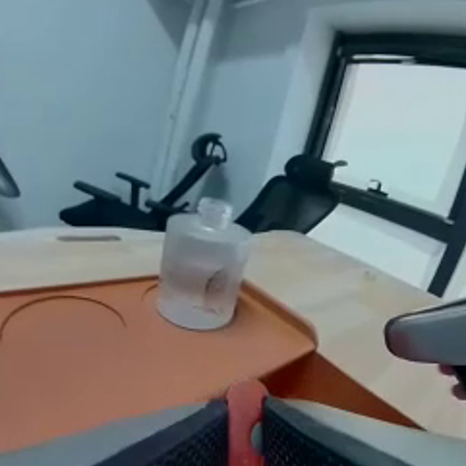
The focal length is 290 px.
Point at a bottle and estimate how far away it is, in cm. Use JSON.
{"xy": [200, 265], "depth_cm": 19.4}
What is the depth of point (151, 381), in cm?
15.4
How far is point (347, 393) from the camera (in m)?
0.215
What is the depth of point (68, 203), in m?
1.830
